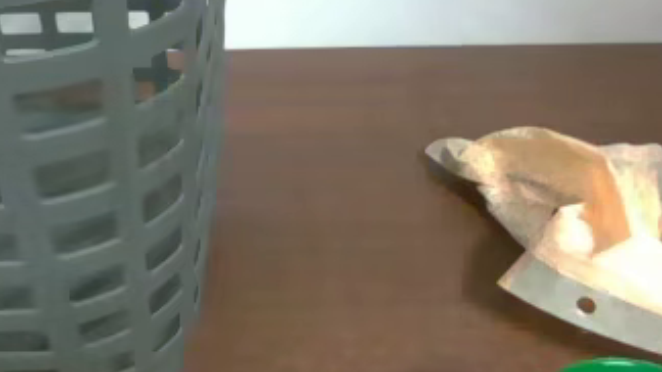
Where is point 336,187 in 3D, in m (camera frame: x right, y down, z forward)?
(0.002, 0.001, 0.429)

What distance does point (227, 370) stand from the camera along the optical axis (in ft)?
0.992

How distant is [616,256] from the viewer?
0.293m

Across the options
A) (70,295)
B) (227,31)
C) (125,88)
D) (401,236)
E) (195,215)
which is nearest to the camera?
(125,88)

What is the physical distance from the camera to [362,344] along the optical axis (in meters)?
0.320

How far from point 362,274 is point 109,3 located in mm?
238

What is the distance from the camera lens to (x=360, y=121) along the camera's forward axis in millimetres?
500

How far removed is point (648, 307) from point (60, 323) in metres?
0.230

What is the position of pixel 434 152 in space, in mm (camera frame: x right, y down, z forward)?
(67, -22, 448)

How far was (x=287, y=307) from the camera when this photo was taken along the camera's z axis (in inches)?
13.31

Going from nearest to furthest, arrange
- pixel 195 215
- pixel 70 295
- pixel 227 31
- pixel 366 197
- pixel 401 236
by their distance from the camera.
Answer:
pixel 70 295
pixel 195 215
pixel 401 236
pixel 366 197
pixel 227 31

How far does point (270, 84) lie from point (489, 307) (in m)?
0.281

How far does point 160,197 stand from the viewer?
0.723 feet

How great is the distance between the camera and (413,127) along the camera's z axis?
0.497m

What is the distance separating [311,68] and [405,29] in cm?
10.0

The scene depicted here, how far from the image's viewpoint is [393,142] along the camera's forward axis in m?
0.476

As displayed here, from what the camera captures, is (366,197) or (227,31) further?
(227,31)

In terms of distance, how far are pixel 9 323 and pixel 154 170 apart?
7.5 cm

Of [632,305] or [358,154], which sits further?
[358,154]

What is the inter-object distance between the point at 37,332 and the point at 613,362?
7.33 inches

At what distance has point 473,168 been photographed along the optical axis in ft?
1.324

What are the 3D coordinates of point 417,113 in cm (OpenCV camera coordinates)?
(6.4, -5.5, 51.5)

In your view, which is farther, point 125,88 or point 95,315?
point 95,315
